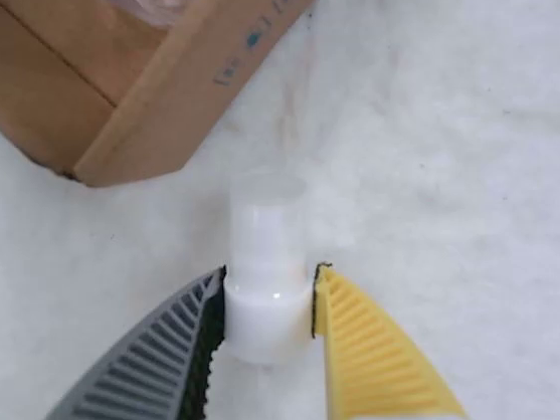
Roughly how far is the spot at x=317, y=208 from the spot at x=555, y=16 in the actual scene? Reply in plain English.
Close to 8.6 cm.

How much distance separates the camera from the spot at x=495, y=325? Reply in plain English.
About 13.9 cm from the camera.

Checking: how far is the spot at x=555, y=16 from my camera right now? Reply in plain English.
Close to 12.8 cm.

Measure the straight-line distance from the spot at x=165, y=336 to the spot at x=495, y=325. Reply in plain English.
approx 9.9 cm

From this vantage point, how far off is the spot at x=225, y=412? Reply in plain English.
The spot at x=225, y=412 sits about 16.0 cm away.

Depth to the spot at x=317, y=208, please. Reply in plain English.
Maybe 14.6 cm.

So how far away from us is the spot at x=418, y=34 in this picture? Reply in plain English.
About 13.5 cm from the camera.

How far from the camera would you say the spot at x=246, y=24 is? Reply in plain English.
It's 10.9 cm away.

